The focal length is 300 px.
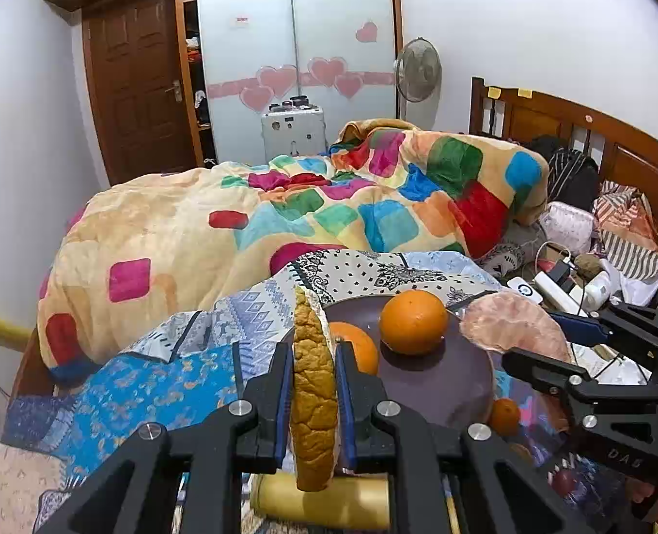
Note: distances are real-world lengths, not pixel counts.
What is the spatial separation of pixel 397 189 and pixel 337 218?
0.218 metres

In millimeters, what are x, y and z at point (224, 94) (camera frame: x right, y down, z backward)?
(-655, -1112, -1588)

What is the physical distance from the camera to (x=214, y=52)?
1.414 m

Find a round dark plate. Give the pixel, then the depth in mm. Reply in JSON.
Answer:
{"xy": [441, 385], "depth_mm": 229}

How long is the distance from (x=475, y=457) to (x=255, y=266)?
0.419 m

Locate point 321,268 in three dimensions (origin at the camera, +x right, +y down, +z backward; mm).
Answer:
(-10, 2, -429)

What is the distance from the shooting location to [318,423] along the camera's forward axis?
0.095 metres

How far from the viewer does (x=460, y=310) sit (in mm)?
310

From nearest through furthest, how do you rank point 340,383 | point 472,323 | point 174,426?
point 340,383 < point 472,323 < point 174,426

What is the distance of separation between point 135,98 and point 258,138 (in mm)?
1195

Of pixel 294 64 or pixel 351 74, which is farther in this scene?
pixel 351 74

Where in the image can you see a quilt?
[296,225]

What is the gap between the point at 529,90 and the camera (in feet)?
3.226

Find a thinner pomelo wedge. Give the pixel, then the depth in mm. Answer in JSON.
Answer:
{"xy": [313, 390], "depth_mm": 100}

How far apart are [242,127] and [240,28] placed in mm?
704

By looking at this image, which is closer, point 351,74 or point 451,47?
point 451,47

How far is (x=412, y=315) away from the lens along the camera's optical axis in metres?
0.245

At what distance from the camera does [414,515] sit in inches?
1.56

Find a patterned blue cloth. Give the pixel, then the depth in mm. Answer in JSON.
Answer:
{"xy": [136, 395], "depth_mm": 229}

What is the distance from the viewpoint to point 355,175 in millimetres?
957

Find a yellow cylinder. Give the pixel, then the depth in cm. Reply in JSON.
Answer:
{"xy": [320, 496], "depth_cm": 14.2}

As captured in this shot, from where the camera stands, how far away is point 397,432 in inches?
2.62
